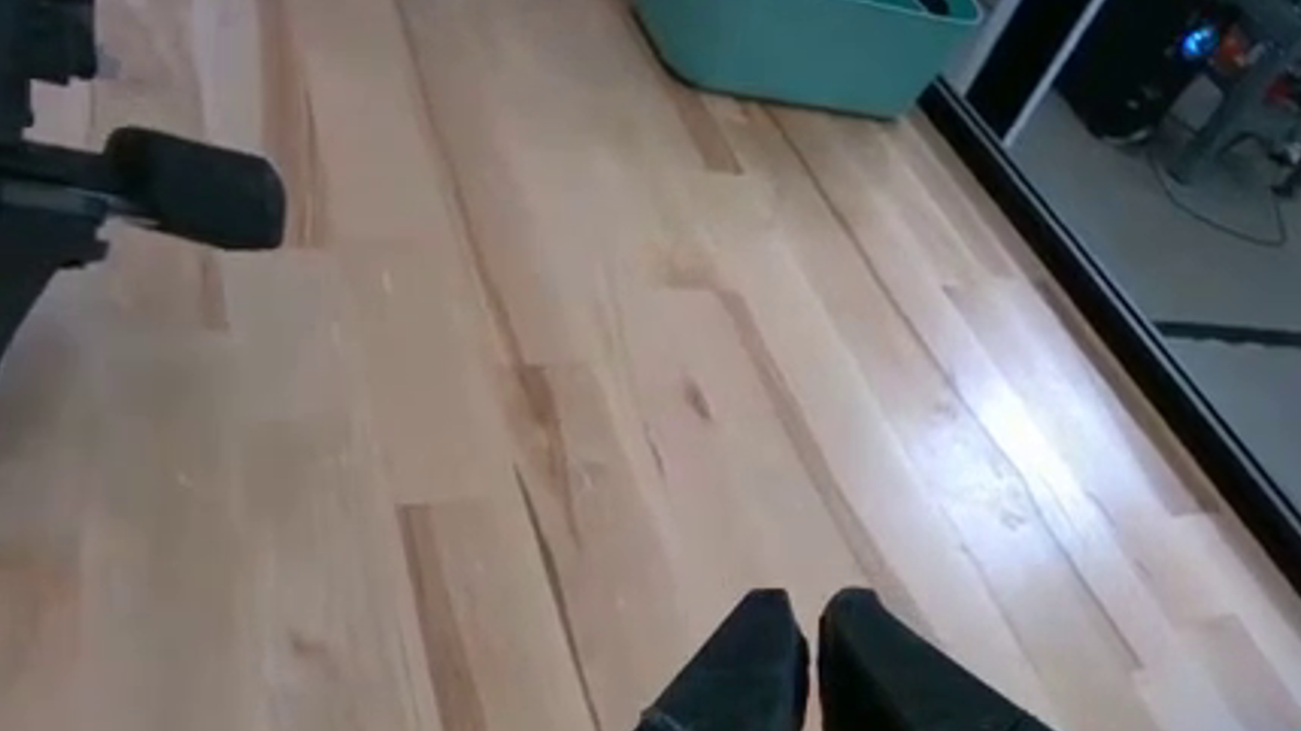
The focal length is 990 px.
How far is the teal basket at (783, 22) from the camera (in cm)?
58.8
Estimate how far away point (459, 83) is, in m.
0.50
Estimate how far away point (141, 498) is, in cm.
29.0
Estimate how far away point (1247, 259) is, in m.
2.96
